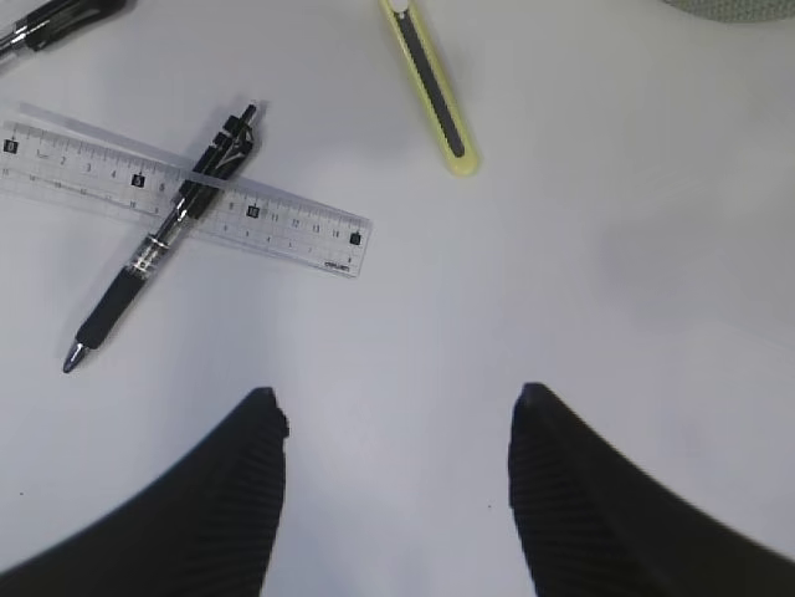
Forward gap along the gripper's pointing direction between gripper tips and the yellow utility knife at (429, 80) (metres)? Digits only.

0.20

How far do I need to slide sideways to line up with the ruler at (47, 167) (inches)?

left: 6

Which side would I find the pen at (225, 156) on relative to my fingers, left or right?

left

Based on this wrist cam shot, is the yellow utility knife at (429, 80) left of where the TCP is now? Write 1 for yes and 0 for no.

0

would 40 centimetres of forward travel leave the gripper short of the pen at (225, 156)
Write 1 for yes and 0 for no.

0

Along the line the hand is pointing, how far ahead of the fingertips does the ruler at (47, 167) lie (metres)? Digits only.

0.16

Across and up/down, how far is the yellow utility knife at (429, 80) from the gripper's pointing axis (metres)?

right: 0.02, then up: 0.04

